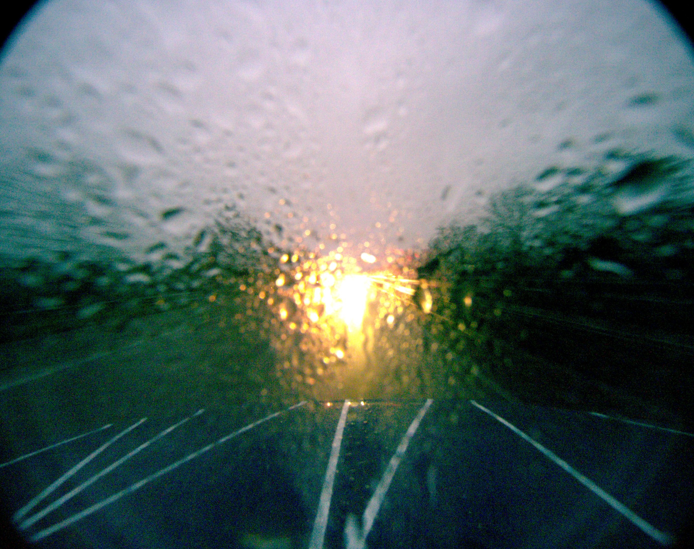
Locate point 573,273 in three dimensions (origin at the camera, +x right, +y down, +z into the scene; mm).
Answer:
(19660, -343, 21297)

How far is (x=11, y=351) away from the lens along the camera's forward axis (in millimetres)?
6185

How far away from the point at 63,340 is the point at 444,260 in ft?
183

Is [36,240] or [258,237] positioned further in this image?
[258,237]

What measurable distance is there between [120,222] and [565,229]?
3649 cm

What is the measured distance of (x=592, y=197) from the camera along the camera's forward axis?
21201mm

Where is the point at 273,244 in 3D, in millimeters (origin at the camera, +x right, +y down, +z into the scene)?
(-10785, -4659, 35187)

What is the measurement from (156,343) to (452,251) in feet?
183

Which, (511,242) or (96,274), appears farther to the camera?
(96,274)

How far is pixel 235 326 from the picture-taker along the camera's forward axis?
8.27 metres

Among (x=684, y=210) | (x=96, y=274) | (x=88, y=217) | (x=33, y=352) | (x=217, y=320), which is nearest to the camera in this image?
(x=33, y=352)

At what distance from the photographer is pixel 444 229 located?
45182 mm

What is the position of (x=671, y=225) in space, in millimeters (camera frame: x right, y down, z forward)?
(20838, -3319, 15691)

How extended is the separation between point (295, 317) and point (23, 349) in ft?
23.6

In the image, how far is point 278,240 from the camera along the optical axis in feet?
116

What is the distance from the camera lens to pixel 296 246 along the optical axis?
61.7 m

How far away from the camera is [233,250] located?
103ft

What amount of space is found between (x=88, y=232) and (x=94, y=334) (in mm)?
8266

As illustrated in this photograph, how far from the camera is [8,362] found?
17.7ft

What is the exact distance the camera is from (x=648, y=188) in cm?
1682

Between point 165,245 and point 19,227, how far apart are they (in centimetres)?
3586

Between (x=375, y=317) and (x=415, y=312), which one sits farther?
(x=415, y=312)

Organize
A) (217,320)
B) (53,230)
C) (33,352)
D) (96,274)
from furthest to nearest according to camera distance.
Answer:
1. (96,274)
2. (53,230)
3. (217,320)
4. (33,352)
